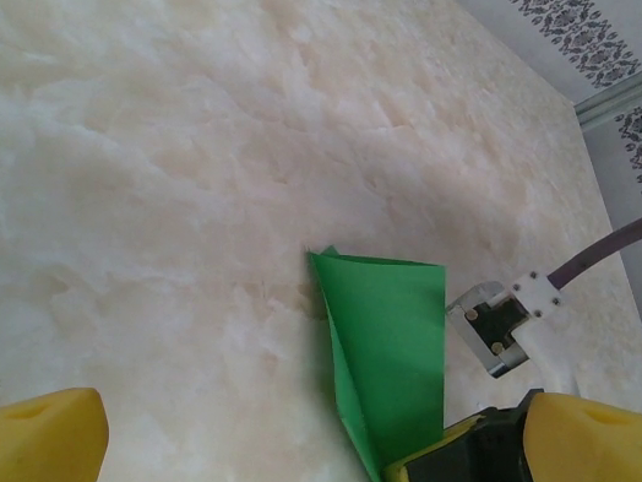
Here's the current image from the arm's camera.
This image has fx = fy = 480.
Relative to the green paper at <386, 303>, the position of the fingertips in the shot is lower.
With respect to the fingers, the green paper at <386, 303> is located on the right.
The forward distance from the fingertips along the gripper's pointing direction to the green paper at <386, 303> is 0.150 metres.
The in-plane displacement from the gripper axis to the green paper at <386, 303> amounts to 0.038 metres right and 0.073 metres down.
